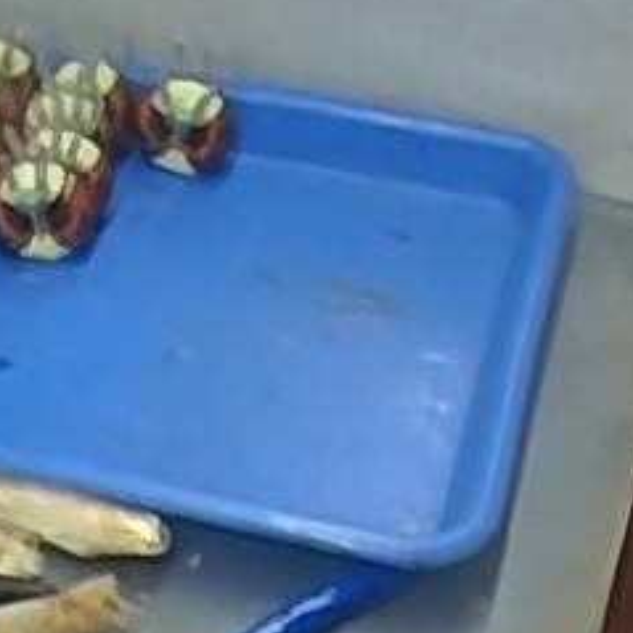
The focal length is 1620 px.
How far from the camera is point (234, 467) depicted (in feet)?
1.88

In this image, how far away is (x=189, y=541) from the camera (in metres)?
0.55

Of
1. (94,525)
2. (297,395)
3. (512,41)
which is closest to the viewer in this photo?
(94,525)

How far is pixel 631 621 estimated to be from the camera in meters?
1.64

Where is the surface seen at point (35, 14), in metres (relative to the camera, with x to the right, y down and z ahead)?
(-0.128, -0.137, 0.754)

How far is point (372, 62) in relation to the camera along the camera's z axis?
0.72 meters

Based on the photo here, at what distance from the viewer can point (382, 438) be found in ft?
1.97

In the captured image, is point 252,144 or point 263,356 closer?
point 263,356

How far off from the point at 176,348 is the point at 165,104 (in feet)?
0.40

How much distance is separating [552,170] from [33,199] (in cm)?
21.9

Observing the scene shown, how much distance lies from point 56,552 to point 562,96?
0.30 meters

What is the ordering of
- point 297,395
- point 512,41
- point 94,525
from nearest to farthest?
point 94,525 → point 297,395 → point 512,41

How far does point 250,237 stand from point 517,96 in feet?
0.43

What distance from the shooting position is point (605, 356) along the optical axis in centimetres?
63.8

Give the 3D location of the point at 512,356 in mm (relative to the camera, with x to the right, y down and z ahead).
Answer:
(76, 16, 630)

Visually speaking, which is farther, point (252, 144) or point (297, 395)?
point (252, 144)

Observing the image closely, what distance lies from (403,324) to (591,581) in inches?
5.41

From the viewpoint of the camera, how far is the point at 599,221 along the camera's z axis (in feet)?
2.32

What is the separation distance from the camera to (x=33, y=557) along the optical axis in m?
0.55

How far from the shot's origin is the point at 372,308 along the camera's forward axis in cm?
65.4

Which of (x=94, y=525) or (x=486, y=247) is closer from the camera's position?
(x=94, y=525)

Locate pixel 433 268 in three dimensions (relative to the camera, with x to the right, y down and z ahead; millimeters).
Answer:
(48, -19, 681)

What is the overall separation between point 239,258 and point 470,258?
3.84 inches
